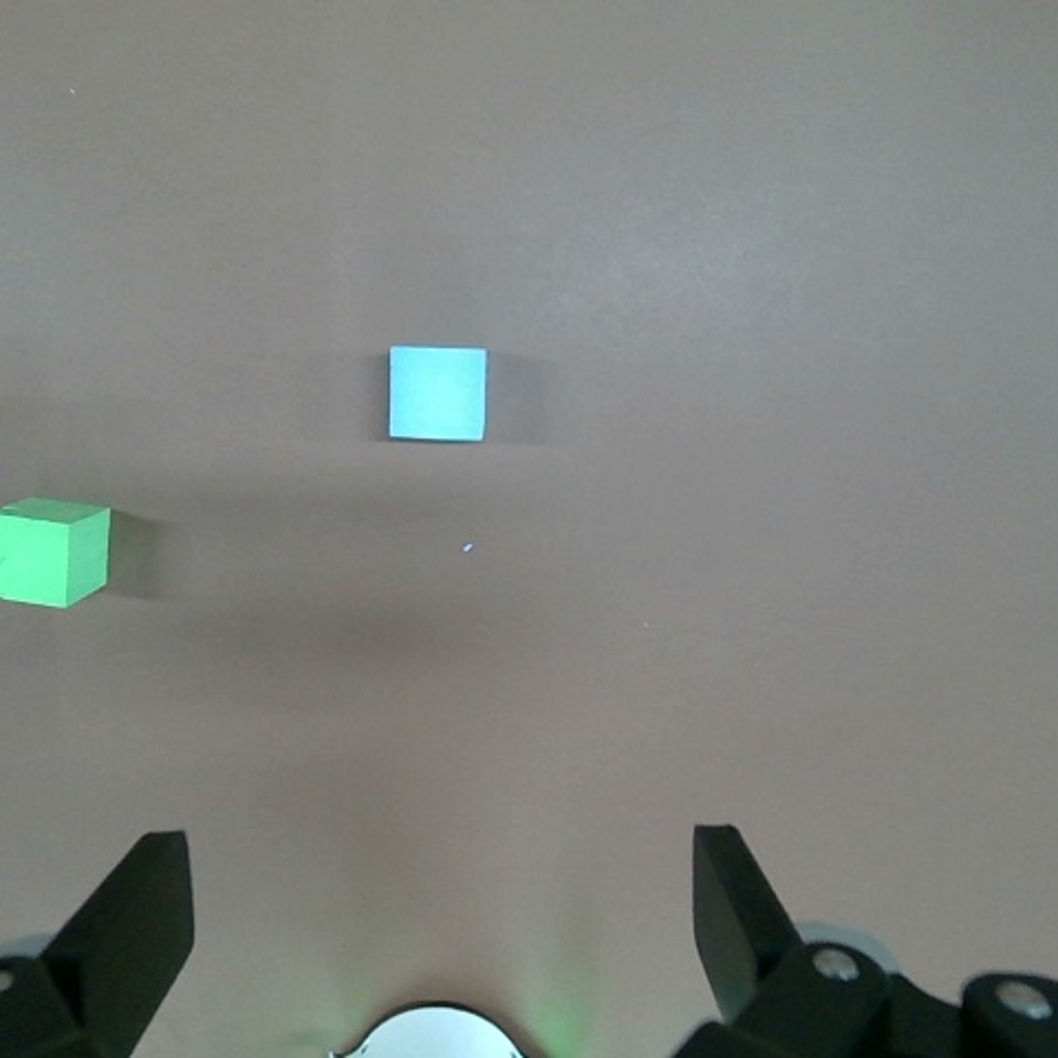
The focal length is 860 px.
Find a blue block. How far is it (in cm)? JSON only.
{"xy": [437, 384], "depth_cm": 55.0}
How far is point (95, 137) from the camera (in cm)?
57.7
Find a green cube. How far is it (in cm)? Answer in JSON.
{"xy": [45, 545], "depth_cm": 57.2}
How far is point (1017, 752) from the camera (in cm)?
65.6
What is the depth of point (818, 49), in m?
0.560
